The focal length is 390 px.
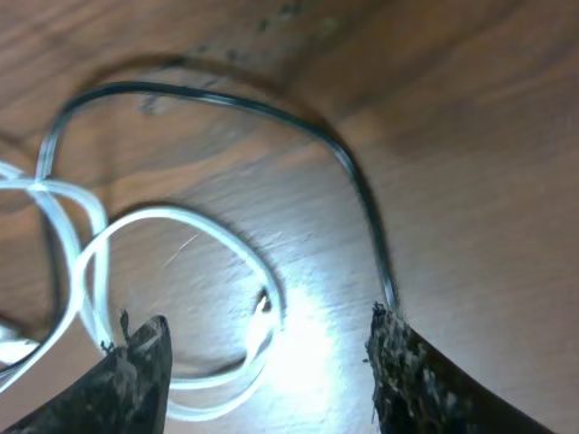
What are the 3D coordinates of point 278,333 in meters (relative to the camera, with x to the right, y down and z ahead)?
(-0.006, 0.053, 0.179)

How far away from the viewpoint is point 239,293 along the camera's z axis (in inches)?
6.92

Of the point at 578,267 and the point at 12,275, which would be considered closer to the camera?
the point at 578,267

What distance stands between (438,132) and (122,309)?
16.1 cm

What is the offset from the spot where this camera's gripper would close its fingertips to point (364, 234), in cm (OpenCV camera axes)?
(3.7, -2.7, 6.7)

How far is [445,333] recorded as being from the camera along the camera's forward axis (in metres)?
0.17

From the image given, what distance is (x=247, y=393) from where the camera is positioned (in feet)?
0.63

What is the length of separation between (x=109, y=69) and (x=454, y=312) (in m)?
0.17

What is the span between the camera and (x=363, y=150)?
0.15 m

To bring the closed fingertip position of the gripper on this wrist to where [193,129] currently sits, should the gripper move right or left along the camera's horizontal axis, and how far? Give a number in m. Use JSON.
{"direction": "left", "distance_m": 0.032}

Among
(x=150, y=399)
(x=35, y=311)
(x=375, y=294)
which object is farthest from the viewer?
(x=35, y=311)

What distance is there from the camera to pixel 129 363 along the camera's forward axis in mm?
69

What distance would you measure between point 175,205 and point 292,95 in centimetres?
6.8

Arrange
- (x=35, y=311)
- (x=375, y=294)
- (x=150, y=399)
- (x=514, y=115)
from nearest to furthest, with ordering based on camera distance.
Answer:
(x=150, y=399) → (x=514, y=115) → (x=375, y=294) → (x=35, y=311)

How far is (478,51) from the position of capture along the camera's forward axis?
139 millimetres

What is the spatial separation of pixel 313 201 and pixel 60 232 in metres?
0.12

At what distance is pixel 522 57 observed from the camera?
13.8 centimetres

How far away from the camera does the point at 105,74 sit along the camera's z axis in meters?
0.15

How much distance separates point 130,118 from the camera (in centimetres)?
15.8

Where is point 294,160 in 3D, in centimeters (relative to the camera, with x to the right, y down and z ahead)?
(0.2, -2.2, 15.6)

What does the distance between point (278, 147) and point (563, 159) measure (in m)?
0.10

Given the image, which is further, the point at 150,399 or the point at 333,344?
the point at 333,344

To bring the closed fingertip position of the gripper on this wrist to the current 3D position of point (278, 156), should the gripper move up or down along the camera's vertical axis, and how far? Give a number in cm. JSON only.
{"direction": "up", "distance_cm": 5.9}

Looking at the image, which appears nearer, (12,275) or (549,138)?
(549,138)

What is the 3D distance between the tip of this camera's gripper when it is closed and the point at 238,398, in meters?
0.11

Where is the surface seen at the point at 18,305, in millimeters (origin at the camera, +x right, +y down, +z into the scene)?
(-141, 46, 193)

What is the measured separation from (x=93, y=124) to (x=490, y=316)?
184mm
